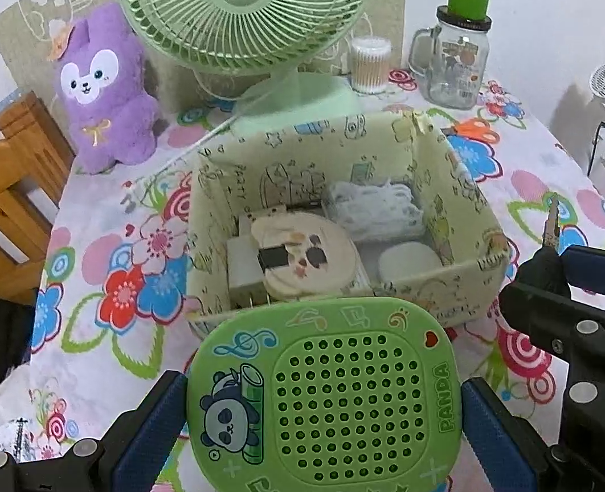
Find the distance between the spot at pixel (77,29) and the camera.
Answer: 0.317 m
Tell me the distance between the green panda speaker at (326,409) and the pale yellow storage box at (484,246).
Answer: 0.161 m
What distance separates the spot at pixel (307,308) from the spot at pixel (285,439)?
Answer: 0.043 m
